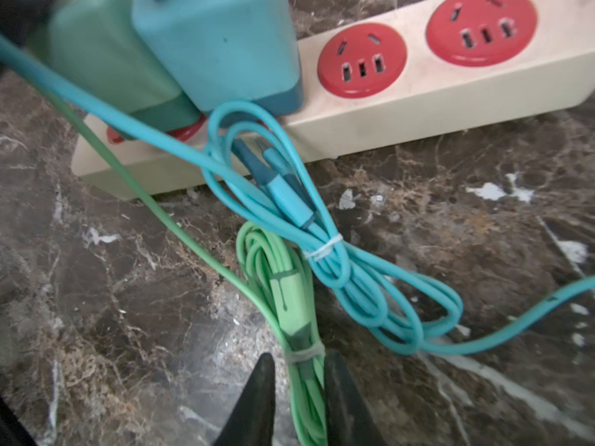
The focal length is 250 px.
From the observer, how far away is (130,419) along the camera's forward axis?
0.434 ft

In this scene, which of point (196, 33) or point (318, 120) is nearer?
point (196, 33)

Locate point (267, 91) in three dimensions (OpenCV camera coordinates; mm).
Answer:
(-11, -46, 93)

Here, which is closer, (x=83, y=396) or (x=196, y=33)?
(x=196, y=33)

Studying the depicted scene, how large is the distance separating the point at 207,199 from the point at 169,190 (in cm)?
2.3

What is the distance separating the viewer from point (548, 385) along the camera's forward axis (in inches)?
3.67

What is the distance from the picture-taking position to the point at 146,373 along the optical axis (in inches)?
5.32

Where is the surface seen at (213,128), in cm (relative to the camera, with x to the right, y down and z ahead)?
(-3.0, -3.2, 9.0)

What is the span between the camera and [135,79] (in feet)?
0.293

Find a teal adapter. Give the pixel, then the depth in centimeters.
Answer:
[221, 50], 7.9 centimeters

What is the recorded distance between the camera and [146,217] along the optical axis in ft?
0.511

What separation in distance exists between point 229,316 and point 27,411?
14.1cm

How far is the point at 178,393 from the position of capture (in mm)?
128

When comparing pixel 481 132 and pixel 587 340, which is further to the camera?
pixel 481 132

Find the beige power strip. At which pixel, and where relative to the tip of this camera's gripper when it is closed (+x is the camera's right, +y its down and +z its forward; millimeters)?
(425,104), offset (51, -94, 4)

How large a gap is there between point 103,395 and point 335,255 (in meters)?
0.151

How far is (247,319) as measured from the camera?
0.416 feet

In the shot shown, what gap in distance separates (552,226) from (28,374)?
0.290 metres

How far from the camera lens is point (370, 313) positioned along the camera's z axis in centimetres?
10.2
